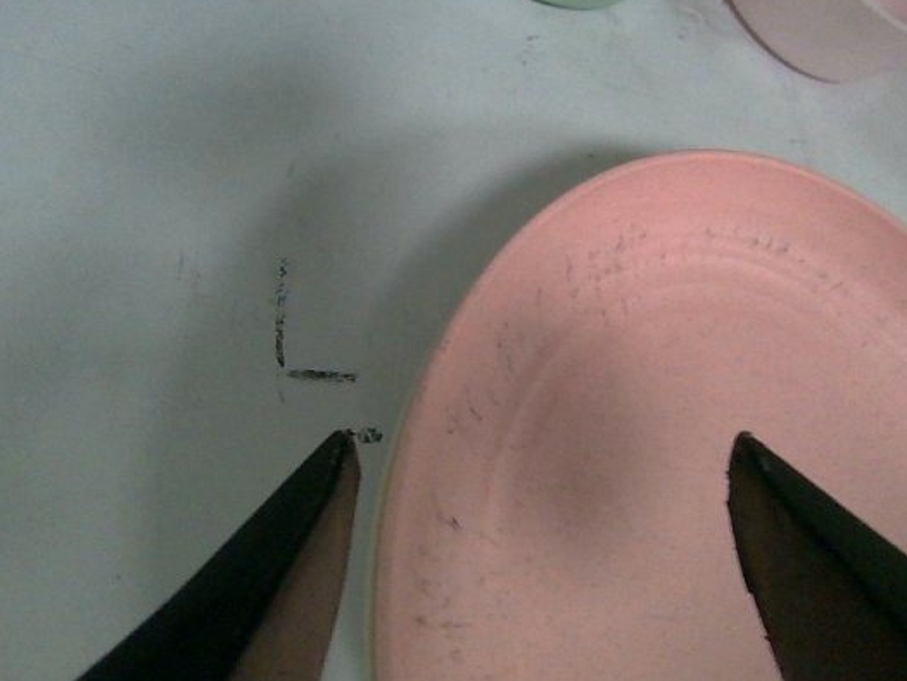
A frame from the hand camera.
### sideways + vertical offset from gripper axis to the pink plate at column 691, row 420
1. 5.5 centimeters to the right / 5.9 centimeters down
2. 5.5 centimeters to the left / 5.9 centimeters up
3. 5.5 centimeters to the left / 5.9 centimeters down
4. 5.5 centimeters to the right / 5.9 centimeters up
1

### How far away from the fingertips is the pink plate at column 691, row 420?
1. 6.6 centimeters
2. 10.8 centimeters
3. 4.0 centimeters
2

